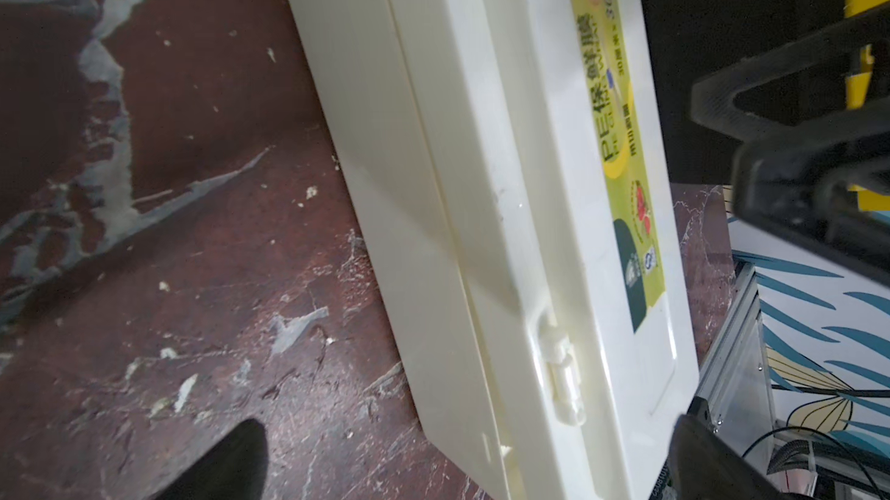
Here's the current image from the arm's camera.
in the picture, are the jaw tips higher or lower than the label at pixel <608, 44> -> The jaw tips are lower in the picture.
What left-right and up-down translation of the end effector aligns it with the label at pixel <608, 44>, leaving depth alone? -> Adjust 5 cm to the right and 7 cm up.
